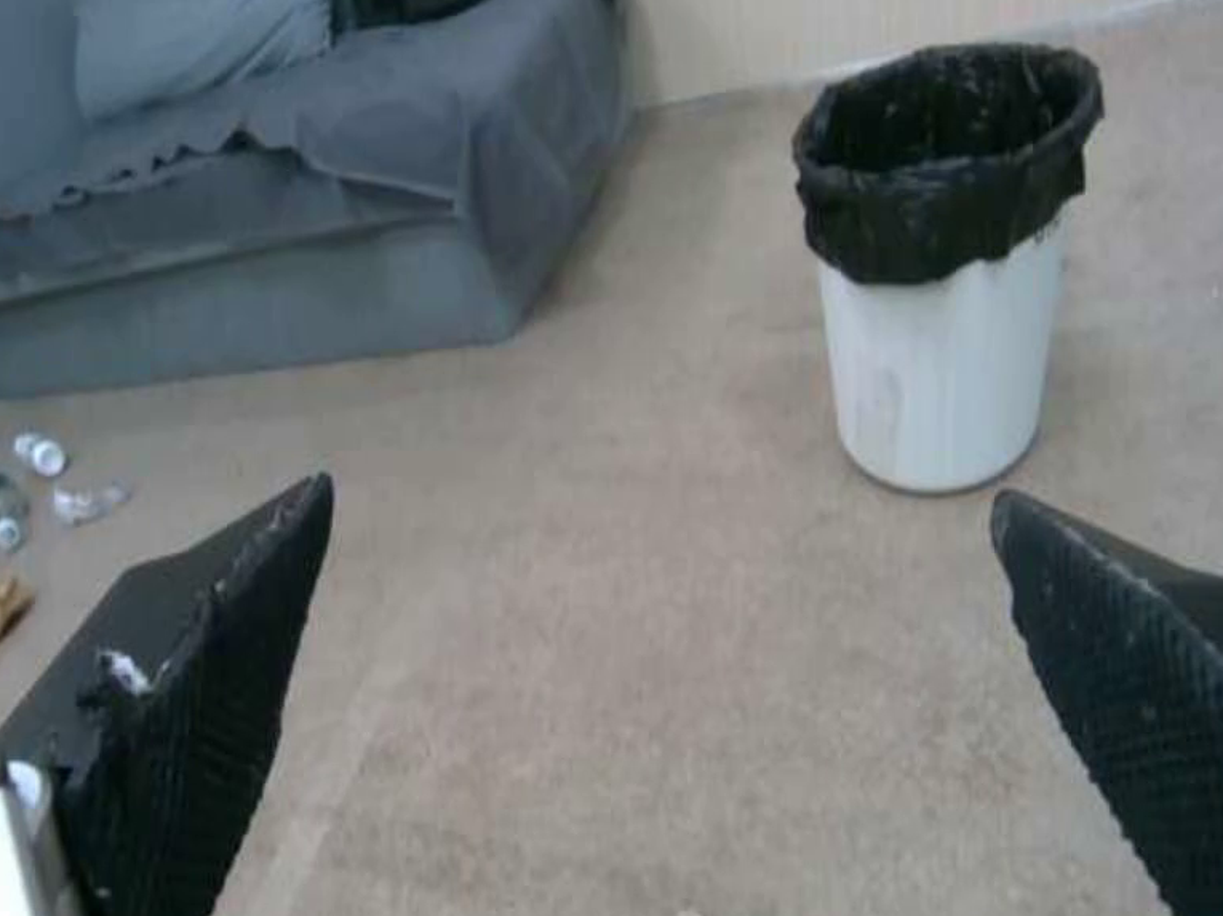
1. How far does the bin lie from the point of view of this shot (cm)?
63.3 centimeters.
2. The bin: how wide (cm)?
21.8 centimeters.
